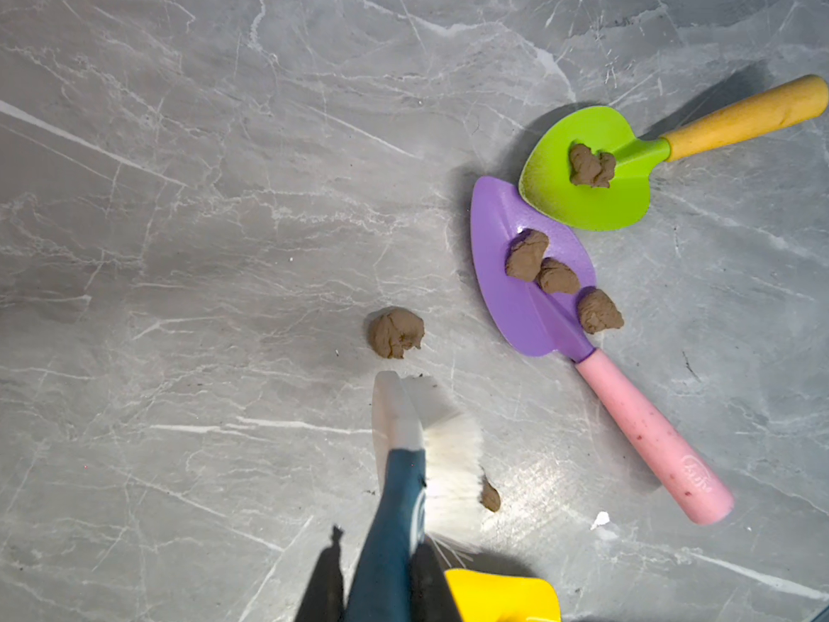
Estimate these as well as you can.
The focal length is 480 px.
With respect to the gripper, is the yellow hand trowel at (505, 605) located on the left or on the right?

right

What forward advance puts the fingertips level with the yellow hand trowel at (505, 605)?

96 mm

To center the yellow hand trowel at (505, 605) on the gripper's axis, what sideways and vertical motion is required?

67 mm to the right, 162 mm down

